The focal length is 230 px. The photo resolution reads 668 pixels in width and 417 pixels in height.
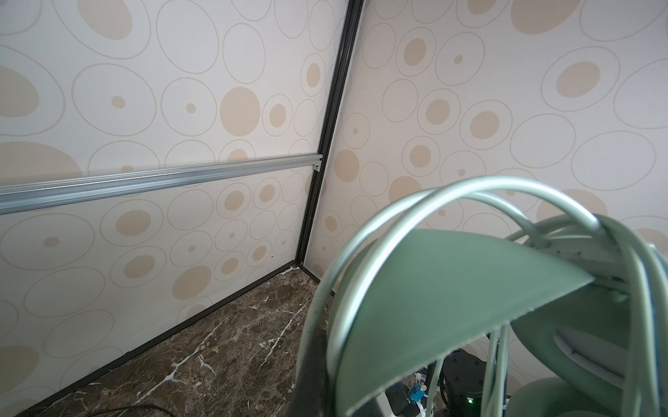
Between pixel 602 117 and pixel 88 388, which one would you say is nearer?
pixel 602 117

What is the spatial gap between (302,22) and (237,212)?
1.611 feet

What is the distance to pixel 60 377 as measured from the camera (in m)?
0.490

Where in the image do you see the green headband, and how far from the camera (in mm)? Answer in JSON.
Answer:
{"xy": [451, 281], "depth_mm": 72}

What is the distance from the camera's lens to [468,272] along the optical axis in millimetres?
74

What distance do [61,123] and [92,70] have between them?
0.086 meters

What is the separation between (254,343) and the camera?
0.654 m

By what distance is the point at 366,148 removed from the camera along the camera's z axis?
74.8cm

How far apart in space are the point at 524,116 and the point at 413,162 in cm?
25.4

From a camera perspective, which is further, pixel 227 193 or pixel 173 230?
pixel 227 193

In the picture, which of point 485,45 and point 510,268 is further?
point 485,45

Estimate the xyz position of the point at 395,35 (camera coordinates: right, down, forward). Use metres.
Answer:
(0.172, -0.436, 0.629)

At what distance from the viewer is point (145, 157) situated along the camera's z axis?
0.440m

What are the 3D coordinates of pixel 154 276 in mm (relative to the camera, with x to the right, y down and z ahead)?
(-426, 154, 562)

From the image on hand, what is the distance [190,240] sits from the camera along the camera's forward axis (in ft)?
1.953

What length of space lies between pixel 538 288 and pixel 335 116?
2.563 ft

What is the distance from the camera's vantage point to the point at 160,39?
1.265ft

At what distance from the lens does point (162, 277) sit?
58.0 centimetres
